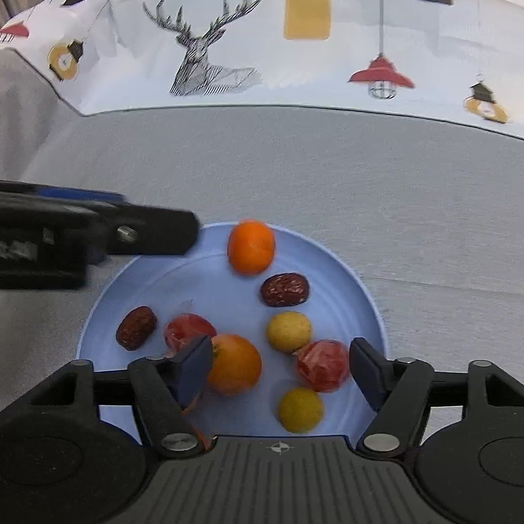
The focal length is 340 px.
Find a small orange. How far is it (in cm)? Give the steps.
Pixel: (251, 247)
Edges: (248, 276), (254, 220)
Span in the image = √((254 - 248)² + (276 - 220)²) = 56 px
Real span ≈ 3.9 cm
Distance = focal length × real span / span in the image = 340 × 3.9 / 56 = 23.7 cm
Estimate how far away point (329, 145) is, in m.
0.319
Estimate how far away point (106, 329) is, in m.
0.218
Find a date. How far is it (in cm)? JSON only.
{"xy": [137, 328], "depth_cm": 21.4}
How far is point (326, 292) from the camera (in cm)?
22.5
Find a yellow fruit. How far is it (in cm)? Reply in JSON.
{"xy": [301, 409], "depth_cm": 17.7}
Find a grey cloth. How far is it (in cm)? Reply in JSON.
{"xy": [468, 240], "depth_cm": 25.0}
